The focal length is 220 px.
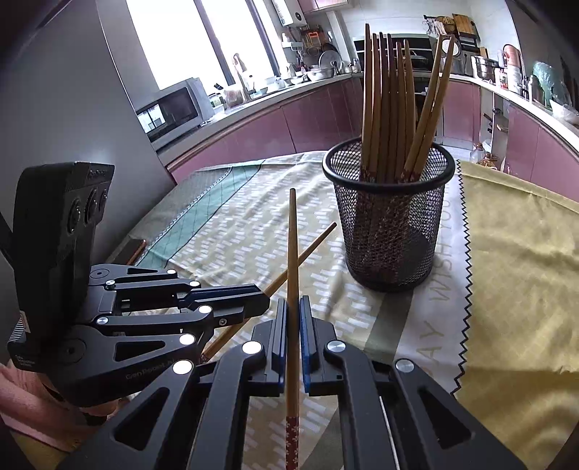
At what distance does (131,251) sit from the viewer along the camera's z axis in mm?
334

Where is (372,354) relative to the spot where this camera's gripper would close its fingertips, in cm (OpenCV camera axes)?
(5.4, 3.4, 0.2)

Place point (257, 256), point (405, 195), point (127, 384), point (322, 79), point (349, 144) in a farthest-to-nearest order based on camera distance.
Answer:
point (322, 79) > point (257, 256) > point (349, 144) > point (405, 195) > point (127, 384)

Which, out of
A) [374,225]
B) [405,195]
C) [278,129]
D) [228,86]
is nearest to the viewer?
[405,195]

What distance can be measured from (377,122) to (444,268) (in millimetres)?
132

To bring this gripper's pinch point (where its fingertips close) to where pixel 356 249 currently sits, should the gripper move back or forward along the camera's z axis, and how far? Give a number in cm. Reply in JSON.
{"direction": "forward", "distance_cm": 2.6}

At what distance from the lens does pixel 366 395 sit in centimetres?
5.3

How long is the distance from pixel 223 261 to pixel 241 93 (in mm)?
1571

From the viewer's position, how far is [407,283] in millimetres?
154

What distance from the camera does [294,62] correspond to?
1.69 meters

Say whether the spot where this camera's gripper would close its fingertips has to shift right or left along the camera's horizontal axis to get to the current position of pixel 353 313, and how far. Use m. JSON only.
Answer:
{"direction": "right", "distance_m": 0.046}

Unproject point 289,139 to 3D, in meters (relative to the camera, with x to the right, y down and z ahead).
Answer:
(-0.005, -0.622, 1.135)

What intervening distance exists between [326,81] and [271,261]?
1701 mm

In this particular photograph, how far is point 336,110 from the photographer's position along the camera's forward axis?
61.91 inches

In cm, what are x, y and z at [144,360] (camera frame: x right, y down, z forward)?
(-6.2, 4.7, 7.1)

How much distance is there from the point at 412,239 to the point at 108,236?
61.7cm

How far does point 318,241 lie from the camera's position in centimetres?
22.1

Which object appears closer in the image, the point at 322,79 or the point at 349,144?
the point at 349,144

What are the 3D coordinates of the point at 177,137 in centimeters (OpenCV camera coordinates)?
(-49.8, -49.8, 79.6)

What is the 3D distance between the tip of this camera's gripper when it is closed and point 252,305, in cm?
3.0

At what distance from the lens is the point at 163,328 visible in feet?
0.32

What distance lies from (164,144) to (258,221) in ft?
2.62

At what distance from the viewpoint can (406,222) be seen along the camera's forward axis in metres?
0.11

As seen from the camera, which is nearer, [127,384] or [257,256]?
[127,384]

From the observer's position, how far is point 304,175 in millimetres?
330

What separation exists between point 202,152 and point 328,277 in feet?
2.43

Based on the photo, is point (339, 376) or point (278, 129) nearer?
point (339, 376)
